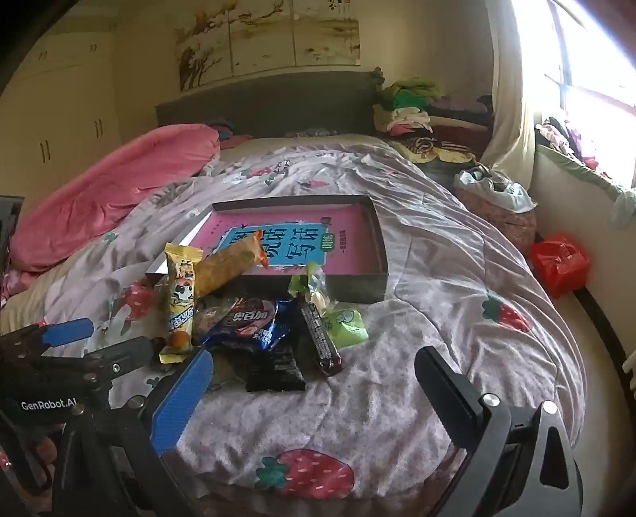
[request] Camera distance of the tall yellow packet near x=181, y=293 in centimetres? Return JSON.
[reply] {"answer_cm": 19.9}
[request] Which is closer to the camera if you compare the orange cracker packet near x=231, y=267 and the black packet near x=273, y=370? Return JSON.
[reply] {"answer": "black packet"}
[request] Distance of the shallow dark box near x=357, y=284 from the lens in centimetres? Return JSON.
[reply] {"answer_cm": 24.4}
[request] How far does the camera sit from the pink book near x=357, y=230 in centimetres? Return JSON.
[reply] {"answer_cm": 36.0}
